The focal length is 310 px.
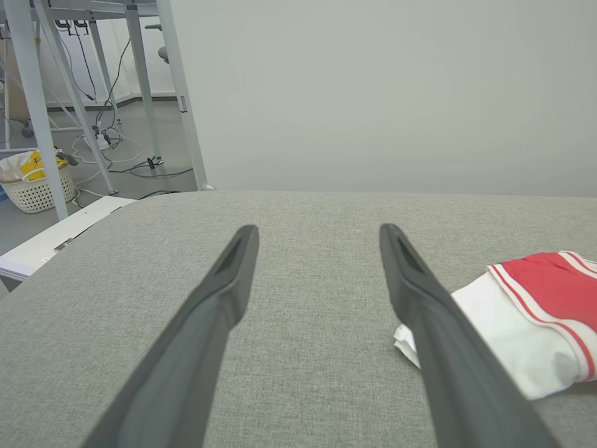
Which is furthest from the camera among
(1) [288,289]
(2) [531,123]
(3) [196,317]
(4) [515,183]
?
(4) [515,183]

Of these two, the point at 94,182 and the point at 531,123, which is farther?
the point at 94,182

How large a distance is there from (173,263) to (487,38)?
0.61 m

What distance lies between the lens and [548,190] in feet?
2.04

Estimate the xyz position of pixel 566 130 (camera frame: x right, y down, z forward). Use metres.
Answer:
(0.520, -0.182, 0.554)

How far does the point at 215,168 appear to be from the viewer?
0.73 meters

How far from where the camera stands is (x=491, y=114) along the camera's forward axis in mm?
561

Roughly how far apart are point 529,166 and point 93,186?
158.6 cm

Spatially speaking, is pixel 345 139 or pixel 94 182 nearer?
pixel 345 139

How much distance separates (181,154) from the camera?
1.68 meters

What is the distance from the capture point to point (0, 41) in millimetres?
1752

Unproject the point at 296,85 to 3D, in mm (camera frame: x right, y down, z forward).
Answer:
(-3, -276, 591)

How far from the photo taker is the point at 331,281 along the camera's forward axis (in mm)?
280

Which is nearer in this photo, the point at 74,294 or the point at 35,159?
the point at 74,294

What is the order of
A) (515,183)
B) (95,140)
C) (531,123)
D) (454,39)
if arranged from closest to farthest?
(454,39) < (531,123) < (515,183) < (95,140)

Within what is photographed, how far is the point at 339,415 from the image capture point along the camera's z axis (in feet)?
0.62

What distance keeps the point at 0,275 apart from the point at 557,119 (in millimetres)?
1208

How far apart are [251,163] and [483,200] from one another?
48.2cm

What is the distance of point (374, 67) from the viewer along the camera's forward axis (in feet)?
1.81

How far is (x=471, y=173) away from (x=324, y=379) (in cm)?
59.0

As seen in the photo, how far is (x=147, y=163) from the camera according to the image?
1.56 meters

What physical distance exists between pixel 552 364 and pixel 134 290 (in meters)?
0.34

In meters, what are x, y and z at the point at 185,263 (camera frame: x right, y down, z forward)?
(-0.117, 0.041, 0.318)
